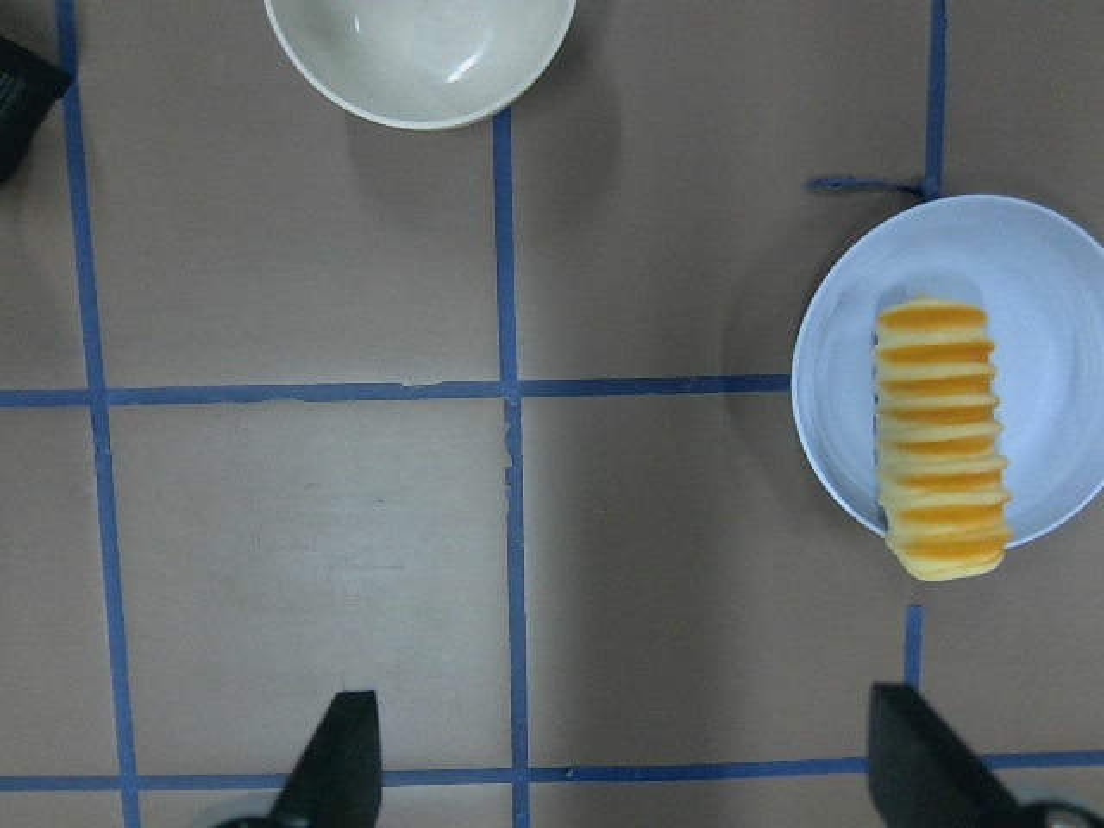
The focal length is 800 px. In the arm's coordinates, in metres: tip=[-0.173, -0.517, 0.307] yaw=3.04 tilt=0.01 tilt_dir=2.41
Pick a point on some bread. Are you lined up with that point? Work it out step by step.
Bread: pixel (944, 495)
Where the gripper would land: (574, 455)
Gap right in the picture ≈ 0.190 m
Gap up in the picture ≈ -0.013 m
Picture right, in the arm's axes = (cos(yaw), sin(yaw)) = (cos(3.04), sin(3.04)) = (-0.995, 0.101)
Picture up, in the arm's axes = (-sin(yaw), cos(yaw)) = (-0.101, -0.995)
Move = gap right · picture right + gap up · picture up = 0.190 · (-0.995, 0.101) + (-0.013) · (-0.101, -0.995) = (-0.188, 0.032) m
Goal = tip + move = (-0.173, -0.517) + (-0.188, 0.032) = (-0.361, -0.485) m
Distance to move = √((-0.188)² + 0.032²) = 0.191 m
Lined up (within 0.02 m)? 0.191 ≥ 0.02, so no
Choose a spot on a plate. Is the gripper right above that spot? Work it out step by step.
Plate: pixel (1003, 254)
Where the gripper would land: (574, 455)
Gap right in the picture ≈ 0.245 m
Gap up in the picture ≈ 0.115 m
Picture right, in the arm's axes = (cos(yaw), sin(yaw)) = (cos(3.04), sin(3.04)) = (-0.995, 0.101)
Picture up, in the arm's axes = (-sin(yaw), cos(yaw)) = (-0.101, -0.995)
Move = gap right · picture right + gap up · picture up = 0.245 · (-0.995, 0.101) + 0.115 · (-0.101, -0.995) = (-0.255, -0.090) m
Goal = tip + move = (-0.173, -0.517) + (-0.255, -0.090) = (-0.428, -0.607) m
Distance to move = √((-0.255)² + (-0.090)²) = 0.270 m
Lined up (within 0.02 m)? 0.270 ≥ 0.02, so no
